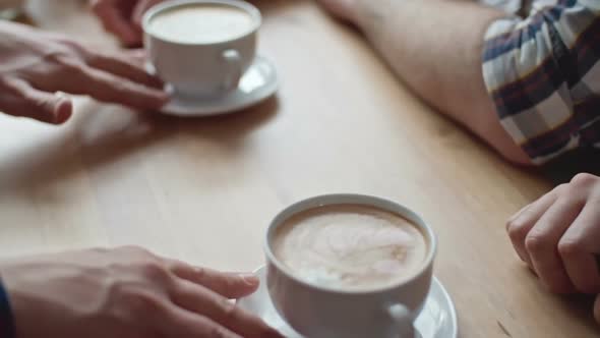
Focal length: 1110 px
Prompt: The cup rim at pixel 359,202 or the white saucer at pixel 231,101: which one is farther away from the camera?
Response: The white saucer

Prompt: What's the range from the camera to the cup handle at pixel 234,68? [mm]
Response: 944 millimetres

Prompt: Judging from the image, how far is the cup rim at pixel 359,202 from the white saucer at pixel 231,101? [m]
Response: 0.263 metres

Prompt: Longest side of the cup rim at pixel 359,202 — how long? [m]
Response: 0.110 metres

